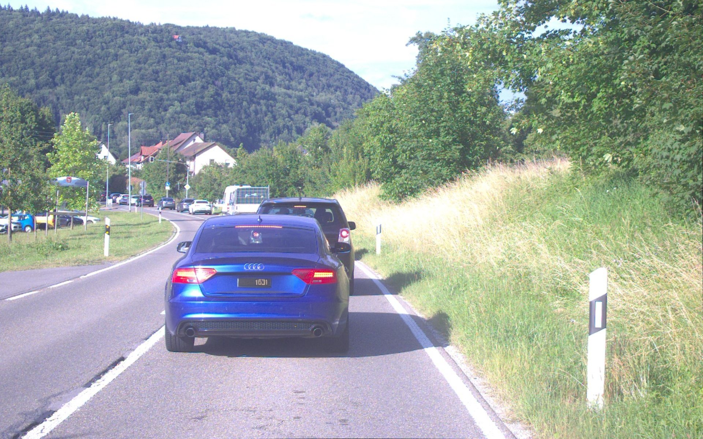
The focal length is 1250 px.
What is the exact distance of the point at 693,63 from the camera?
19752 mm

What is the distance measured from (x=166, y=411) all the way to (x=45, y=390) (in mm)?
1392

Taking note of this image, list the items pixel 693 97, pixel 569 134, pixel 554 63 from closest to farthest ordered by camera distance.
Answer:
pixel 693 97 → pixel 554 63 → pixel 569 134

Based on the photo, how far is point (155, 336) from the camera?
559 inches

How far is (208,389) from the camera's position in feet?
33.3

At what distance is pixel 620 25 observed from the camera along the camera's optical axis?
2259 centimetres

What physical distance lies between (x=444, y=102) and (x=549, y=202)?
72.6ft

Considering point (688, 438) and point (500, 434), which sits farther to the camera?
point (500, 434)

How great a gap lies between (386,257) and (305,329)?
20937mm

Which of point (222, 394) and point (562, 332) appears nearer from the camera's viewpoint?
point (222, 394)

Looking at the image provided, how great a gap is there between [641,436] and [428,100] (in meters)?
48.8

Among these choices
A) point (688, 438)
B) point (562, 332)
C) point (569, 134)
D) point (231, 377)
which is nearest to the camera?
point (688, 438)

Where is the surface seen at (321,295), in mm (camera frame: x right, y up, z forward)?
(-253, -740, 11591)

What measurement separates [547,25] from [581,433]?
65.3ft

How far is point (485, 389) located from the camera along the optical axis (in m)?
10.5

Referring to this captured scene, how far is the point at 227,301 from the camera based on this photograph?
38.0 feet

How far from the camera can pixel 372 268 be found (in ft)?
95.7

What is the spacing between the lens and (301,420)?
8.75m

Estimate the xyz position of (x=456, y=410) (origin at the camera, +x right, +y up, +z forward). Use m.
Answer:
(0.79, -1.43, 9.26)

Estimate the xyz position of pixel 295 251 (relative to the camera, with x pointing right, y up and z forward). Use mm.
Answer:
(-497, -335, 11601)

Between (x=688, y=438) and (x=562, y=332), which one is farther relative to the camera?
(x=562, y=332)

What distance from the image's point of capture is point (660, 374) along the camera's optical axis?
9488 millimetres

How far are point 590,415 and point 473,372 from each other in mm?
3263
